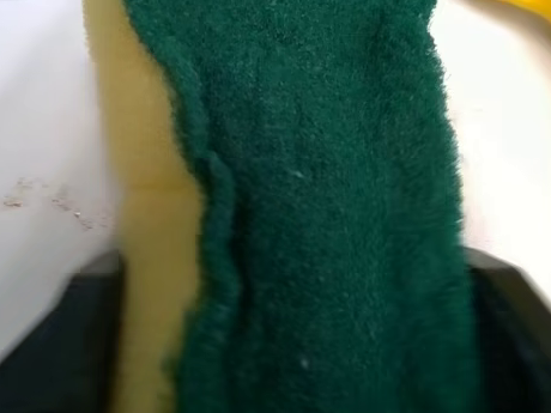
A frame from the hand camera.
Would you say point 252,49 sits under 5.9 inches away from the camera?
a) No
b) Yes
b)
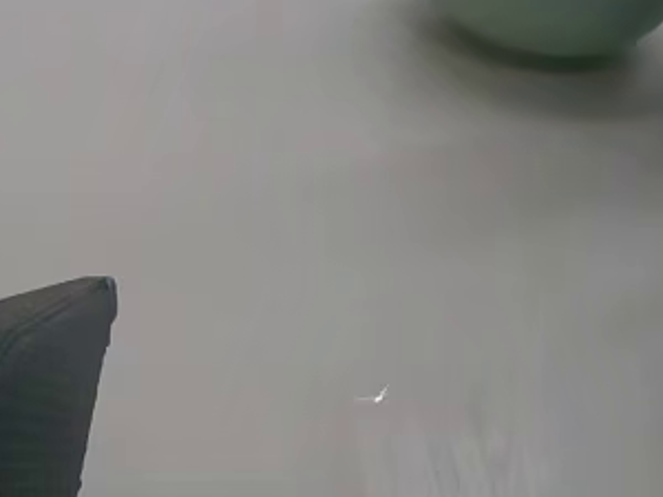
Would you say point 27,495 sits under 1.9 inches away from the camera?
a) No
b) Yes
a)
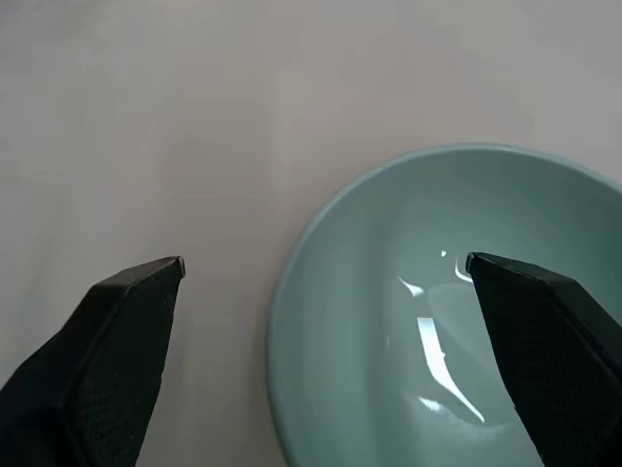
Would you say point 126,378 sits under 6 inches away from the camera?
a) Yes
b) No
a)
